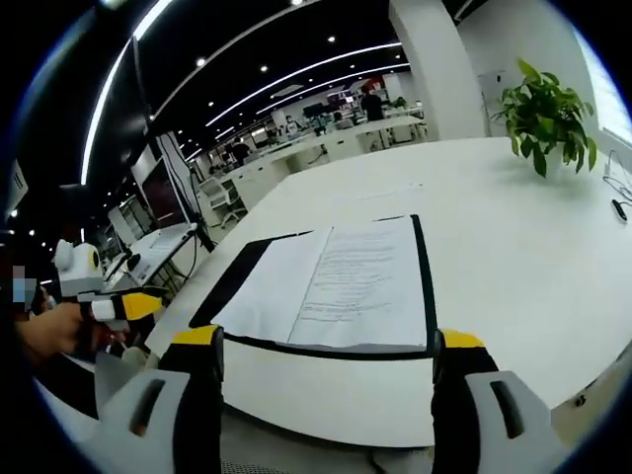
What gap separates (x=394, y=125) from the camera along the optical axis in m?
2.102

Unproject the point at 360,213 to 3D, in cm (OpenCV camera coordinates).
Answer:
(9.4, -7.2, 52.6)

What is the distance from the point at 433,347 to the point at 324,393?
13.9cm

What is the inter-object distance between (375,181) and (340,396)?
640 mm

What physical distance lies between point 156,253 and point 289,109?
21.624 ft

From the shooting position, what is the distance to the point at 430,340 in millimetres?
208

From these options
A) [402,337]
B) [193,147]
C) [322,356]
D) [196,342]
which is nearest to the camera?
[196,342]

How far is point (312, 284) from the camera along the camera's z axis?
355 mm

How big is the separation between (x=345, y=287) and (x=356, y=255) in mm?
78

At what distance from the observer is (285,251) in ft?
1.617

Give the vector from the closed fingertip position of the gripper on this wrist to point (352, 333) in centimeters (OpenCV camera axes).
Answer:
(3.2, 5.5, 12.2)

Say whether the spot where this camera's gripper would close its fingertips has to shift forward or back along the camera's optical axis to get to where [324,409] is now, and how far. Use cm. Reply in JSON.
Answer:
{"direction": "forward", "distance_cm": 5.6}

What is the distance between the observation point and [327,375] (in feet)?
0.720

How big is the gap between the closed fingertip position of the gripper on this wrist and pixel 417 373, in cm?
14.4

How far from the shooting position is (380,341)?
8.75 inches

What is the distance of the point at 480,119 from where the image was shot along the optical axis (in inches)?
72.28

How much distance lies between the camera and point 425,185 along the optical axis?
53.9 centimetres

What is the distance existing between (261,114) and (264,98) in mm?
515

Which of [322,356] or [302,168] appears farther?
[302,168]

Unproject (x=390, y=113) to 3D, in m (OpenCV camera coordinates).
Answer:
(1.546, -2.999, 4.015)

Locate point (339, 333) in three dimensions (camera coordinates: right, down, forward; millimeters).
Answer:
(20, 119, 254)

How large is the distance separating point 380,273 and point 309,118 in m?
5.873

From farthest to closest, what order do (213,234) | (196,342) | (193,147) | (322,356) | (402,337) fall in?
(193,147), (213,234), (322,356), (402,337), (196,342)

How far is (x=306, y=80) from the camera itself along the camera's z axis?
4.934 m

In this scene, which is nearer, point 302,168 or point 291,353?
point 291,353

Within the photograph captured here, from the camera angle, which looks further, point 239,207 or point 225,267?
point 239,207

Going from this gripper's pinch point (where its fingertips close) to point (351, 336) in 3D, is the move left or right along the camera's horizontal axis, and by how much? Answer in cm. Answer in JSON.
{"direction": "right", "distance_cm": 3.0}
